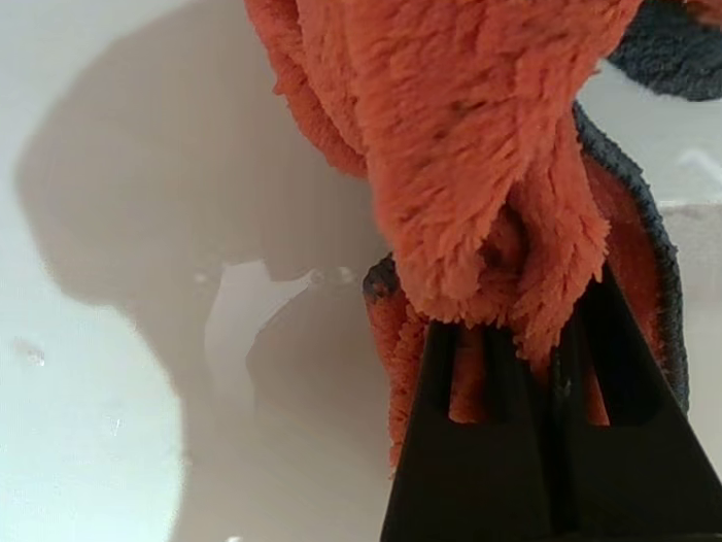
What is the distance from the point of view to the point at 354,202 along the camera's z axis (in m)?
0.143

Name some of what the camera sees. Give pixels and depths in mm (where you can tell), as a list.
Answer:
- glossy counter (56, 181): 144 mm
- towel (468, 26)

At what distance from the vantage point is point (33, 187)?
14.4cm

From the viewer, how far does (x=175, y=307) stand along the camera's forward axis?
14.5cm

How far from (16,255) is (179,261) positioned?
32mm

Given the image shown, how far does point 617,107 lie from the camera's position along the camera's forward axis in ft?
0.454

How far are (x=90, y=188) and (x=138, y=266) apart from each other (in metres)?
0.019

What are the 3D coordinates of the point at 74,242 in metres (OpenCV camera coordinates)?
(-0.057, -0.006, 0.145)

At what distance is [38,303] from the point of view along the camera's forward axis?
14.6cm

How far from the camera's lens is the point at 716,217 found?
141 mm

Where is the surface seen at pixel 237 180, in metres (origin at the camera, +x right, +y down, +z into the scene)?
(-0.025, -0.019, 0.142)

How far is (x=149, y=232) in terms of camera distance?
0.472 feet

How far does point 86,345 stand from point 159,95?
5.4 centimetres

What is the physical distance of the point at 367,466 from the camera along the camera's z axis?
0.478 ft
